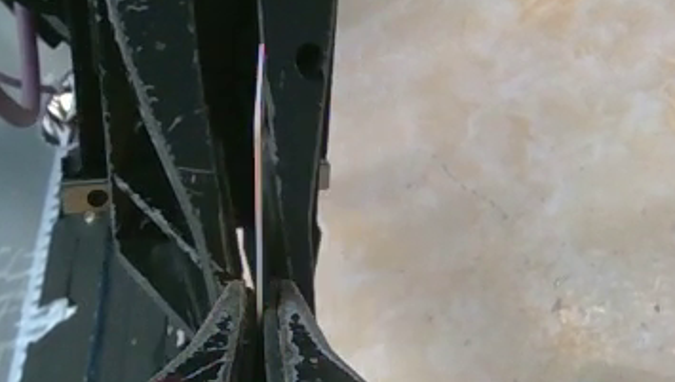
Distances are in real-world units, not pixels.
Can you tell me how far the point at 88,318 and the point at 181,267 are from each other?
303 millimetres

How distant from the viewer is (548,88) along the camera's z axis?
16.02 inches

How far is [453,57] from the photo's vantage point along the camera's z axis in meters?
0.452

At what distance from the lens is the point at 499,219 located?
37.9 centimetres

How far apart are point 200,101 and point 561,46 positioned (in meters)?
0.281

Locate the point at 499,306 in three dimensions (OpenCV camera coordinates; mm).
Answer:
(68, 49, 355)

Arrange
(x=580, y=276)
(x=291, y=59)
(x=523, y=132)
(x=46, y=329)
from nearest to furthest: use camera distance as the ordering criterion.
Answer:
1. (x=291, y=59)
2. (x=580, y=276)
3. (x=523, y=132)
4. (x=46, y=329)

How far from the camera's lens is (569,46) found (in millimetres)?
416

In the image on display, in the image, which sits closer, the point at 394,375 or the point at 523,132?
the point at 394,375

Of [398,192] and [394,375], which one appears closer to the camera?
[394,375]

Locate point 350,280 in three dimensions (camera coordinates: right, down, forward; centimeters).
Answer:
(0.6, 4.3, 40.2)

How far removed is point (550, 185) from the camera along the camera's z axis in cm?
37.7

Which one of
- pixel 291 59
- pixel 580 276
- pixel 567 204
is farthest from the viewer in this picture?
pixel 567 204

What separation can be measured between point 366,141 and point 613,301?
0.543ft

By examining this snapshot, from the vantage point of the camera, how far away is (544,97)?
0.406m

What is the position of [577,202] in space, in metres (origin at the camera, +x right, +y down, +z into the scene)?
(0.103, 0.005, 0.365)

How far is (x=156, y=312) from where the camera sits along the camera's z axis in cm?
45.3

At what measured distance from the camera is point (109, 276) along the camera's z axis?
488 mm

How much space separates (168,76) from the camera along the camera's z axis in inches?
7.13

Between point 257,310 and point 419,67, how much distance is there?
0.347 m

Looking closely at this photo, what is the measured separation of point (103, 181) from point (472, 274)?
20.0 cm

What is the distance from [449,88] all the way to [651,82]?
0.334 feet

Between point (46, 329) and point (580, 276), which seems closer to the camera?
point (580, 276)
